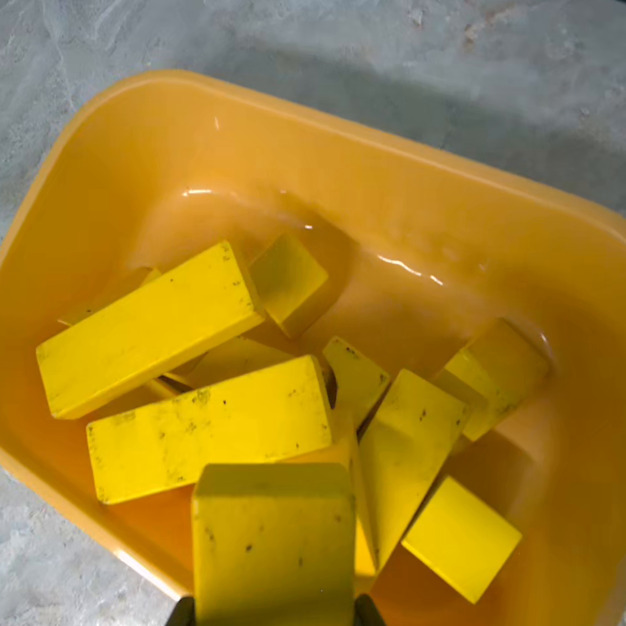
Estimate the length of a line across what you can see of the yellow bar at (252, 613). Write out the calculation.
Actual span ≈ 2.8 cm
Opposite edges: (195, 613), (353, 613)
Span in pixels = 353 - 195 = 158 px
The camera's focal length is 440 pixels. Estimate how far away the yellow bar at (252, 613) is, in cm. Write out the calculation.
Distance from the camera = focal length · actual span / span in pixels = 440 · 2.8 / 158 = 7.8 cm
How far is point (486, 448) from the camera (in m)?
0.184
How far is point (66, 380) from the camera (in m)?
0.176
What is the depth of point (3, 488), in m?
0.234
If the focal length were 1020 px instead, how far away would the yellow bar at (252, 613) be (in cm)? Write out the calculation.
Distance from the camera = focal length · actual span / span in pixels = 1020 · 2.8 / 158 = 18.1 cm
